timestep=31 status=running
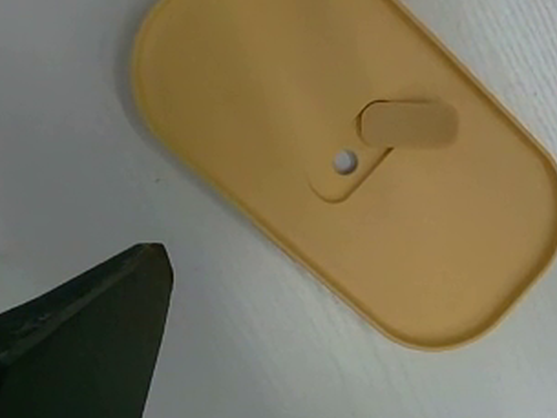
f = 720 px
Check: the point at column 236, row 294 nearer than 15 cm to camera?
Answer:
No.
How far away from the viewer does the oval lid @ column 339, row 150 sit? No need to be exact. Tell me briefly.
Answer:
The depth is 28 cm.
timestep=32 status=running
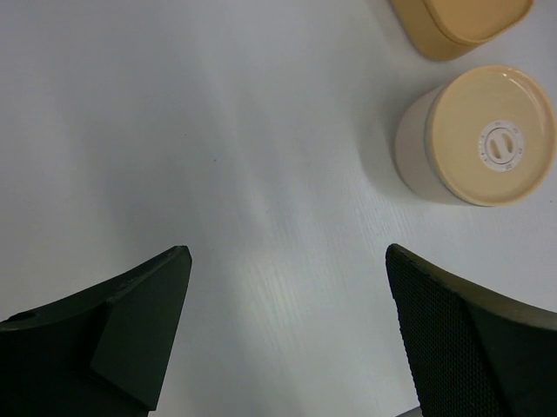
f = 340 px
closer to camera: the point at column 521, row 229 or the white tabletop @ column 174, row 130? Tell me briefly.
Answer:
It's the white tabletop @ column 174, row 130.
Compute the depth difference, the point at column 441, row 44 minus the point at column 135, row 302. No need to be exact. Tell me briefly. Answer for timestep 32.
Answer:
21 cm, approximately.
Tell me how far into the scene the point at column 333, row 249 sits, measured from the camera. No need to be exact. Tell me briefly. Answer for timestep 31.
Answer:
Roughly 29 cm.
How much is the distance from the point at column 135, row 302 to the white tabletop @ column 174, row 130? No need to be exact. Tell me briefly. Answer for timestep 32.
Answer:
I get 23 cm.
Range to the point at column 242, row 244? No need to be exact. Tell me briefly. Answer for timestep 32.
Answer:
It's roughly 32 cm from the lens.
